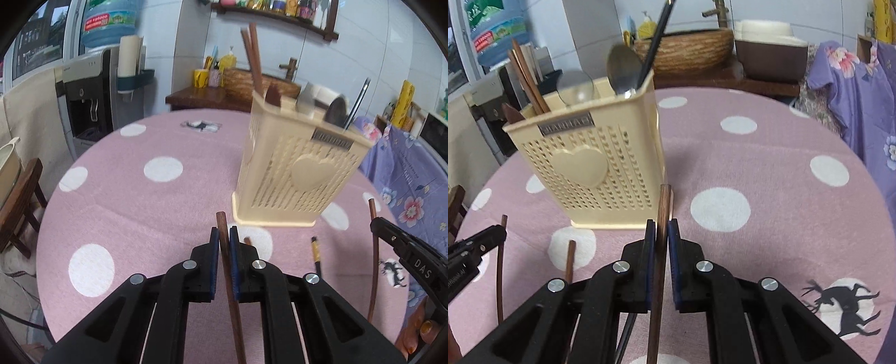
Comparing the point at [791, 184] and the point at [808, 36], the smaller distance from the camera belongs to the point at [791, 184].
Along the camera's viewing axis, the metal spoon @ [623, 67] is 17 cm out.
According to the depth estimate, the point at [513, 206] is 30 cm from the camera.
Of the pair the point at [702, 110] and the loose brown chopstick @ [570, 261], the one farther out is the point at [702, 110].
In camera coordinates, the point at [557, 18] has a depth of 56 cm.
